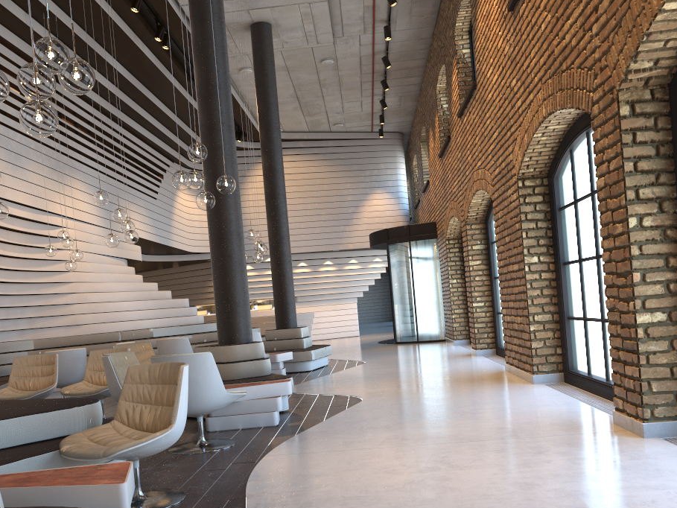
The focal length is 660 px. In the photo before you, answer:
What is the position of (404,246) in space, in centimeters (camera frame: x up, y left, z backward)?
(17, -155, -1554)

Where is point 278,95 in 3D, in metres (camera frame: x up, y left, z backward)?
(3.74, 1.42, -16.04)

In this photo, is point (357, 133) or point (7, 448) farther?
point (357, 133)

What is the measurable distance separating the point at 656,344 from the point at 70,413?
145 inches

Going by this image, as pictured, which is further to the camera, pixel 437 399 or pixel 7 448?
pixel 437 399

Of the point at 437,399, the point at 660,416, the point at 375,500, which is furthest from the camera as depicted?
the point at 437,399

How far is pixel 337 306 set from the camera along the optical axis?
2110cm

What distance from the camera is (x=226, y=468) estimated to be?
4.25m

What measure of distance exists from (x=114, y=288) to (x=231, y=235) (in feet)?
18.7

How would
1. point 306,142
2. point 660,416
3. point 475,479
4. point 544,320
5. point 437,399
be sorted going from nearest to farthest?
point 475,479
point 660,416
point 437,399
point 544,320
point 306,142

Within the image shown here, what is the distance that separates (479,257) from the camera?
35.8 feet

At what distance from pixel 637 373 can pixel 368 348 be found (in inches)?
431

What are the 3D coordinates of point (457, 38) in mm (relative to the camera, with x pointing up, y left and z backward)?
(3387, -1880, -10795)

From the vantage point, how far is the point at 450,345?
13560 mm

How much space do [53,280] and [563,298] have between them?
7.92m

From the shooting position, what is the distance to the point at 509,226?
7.76m

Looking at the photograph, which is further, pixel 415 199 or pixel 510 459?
pixel 415 199

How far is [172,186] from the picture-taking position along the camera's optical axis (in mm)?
17301

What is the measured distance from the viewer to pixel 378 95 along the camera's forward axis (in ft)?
55.0

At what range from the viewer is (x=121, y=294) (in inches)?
466

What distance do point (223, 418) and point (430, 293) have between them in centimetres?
1006

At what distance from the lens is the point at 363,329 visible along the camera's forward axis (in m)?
26.6

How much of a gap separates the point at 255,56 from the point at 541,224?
657 centimetres
